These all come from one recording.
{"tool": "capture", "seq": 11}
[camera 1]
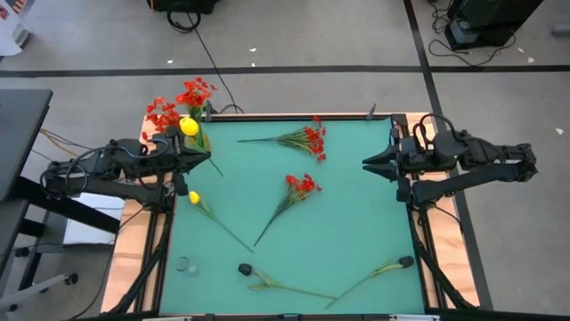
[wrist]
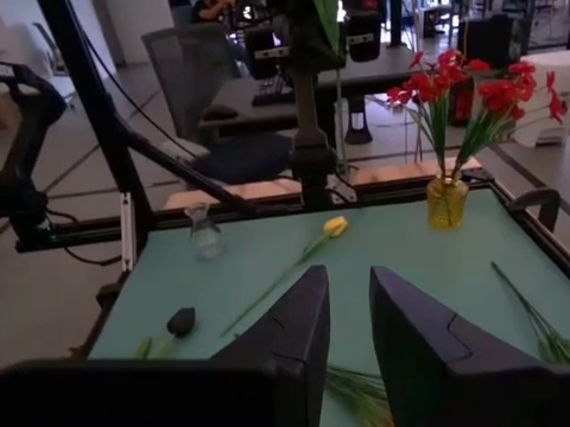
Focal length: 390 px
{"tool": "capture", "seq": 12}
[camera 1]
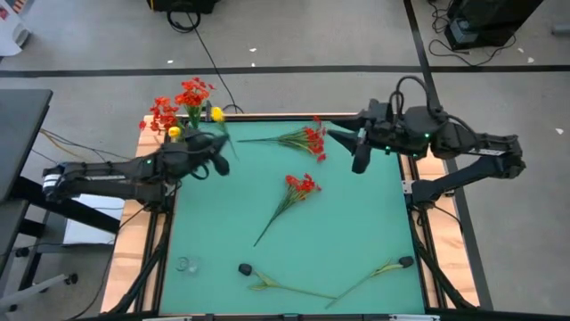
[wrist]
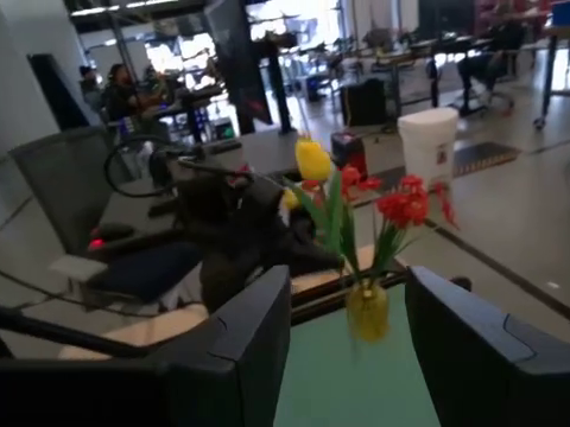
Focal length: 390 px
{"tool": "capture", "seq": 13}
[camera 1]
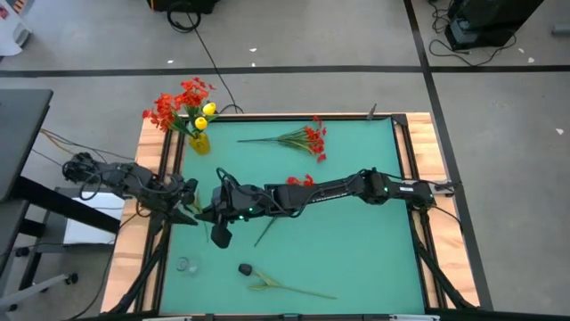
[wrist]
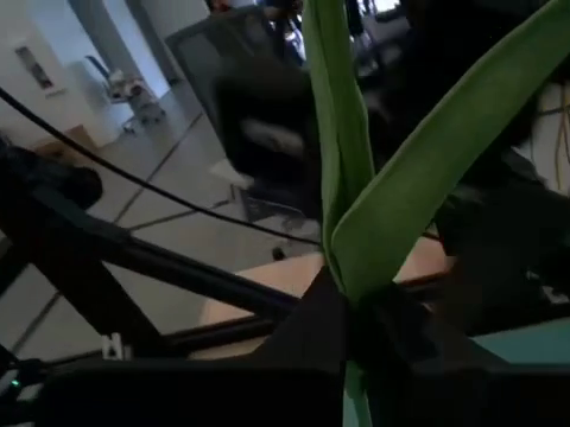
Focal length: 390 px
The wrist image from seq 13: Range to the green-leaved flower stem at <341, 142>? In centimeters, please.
Depth: 8.2 cm.

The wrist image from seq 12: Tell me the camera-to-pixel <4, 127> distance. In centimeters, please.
About 530.8 cm from the camera.

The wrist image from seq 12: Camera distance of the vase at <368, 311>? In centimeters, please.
Close to 67.1 cm.

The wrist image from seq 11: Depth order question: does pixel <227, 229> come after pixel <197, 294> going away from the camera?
Yes

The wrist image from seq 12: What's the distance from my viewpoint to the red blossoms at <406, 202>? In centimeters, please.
I'd estimate 59.1 cm.

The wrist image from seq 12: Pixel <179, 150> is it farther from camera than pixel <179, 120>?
No

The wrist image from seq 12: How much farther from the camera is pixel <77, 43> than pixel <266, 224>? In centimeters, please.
The gap is 447.6 cm.

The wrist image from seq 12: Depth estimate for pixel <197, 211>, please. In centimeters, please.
Maybe 47.0 cm.

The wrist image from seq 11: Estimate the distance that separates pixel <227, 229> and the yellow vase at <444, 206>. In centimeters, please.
Just about 42.6 cm.

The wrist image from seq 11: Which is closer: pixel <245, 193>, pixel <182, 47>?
Pixel <245, 193> sits closer.

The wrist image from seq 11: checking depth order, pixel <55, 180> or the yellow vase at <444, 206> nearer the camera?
The yellow vase at <444, 206> is closer to the camera.

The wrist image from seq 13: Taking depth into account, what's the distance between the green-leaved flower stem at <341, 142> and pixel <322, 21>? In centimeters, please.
Straight line: 2.4 cm.

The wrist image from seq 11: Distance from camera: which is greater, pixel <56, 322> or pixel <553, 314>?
The more distant is pixel <56, 322>.

